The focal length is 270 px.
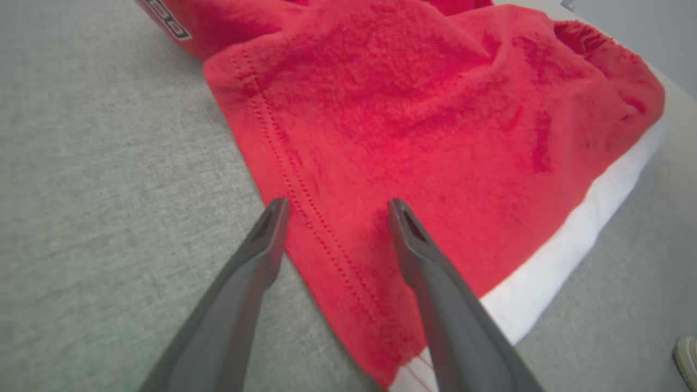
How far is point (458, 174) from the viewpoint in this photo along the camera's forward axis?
0.126m

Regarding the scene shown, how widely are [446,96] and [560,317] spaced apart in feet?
0.362

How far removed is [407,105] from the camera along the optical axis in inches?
5.07

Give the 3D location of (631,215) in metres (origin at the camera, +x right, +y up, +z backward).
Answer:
(0.163, -0.015, -0.146)

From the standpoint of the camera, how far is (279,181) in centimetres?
10.7

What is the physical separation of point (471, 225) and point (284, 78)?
0.339 ft

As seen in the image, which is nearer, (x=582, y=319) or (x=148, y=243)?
(x=148, y=243)

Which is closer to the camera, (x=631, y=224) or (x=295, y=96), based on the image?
(x=295, y=96)

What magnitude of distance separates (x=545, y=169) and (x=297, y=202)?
0.407ft

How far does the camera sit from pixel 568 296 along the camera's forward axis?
11.5 cm

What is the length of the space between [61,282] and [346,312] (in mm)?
88

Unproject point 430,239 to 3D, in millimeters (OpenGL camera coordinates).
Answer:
(26, -16, -83)

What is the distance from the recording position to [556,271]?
11.8cm

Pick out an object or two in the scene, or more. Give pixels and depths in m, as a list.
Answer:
- grey table [98,163]: 0.094 m

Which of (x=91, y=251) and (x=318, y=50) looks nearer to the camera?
(x=91, y=251)

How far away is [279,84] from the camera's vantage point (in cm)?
11.3

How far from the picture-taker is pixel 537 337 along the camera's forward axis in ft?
0.339

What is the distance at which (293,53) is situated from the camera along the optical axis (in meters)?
0.109
